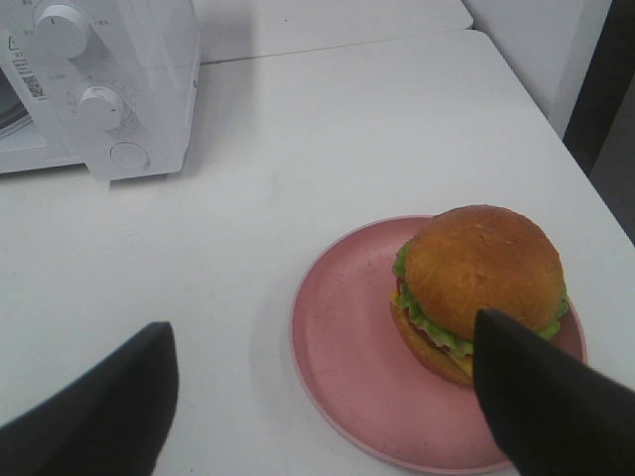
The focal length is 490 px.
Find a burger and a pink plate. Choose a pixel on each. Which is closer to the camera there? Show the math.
Burger: at (481, 283), depth ≈ 31.2 cm
Pink plate: at (342, 347), depth ≈ 38.4 cm
Comparison: 31.2 < 38.4
Closer to the camera: burger
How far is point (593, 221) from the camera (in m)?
0.46
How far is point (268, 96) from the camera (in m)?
0.64
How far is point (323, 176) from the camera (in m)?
0.53
